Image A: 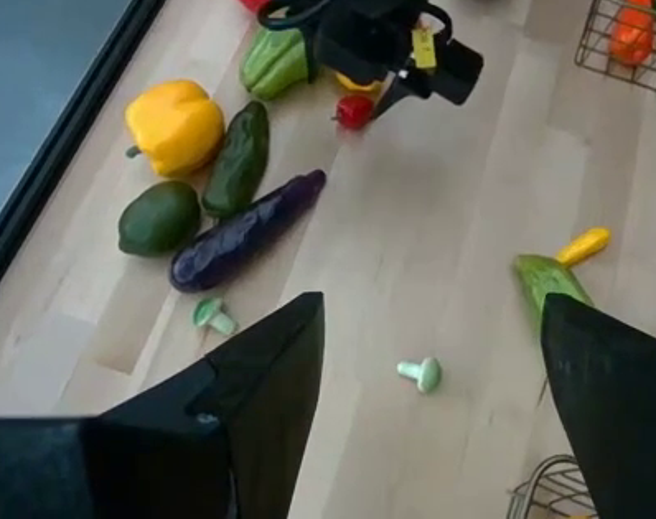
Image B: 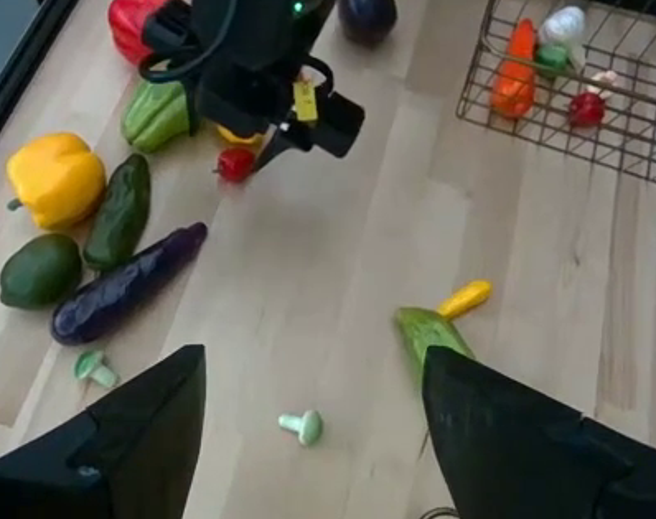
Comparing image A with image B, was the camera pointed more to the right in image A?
No
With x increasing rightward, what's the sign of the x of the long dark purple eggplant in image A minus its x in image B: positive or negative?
Positive
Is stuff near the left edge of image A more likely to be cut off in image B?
Yes
